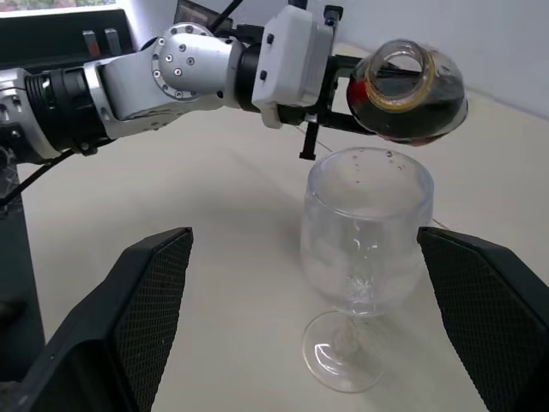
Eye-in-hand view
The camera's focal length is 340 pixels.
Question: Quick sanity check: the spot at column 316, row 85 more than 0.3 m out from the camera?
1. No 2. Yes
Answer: 1

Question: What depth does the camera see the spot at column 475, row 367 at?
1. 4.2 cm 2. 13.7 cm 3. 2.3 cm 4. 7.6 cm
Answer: 4

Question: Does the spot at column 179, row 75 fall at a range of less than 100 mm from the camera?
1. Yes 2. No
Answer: 2

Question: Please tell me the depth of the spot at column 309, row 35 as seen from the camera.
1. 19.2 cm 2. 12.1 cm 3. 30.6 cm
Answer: 1

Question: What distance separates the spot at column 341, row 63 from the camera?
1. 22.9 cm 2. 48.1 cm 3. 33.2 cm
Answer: 1

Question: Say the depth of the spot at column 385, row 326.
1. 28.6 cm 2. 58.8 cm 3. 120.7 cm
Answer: 1

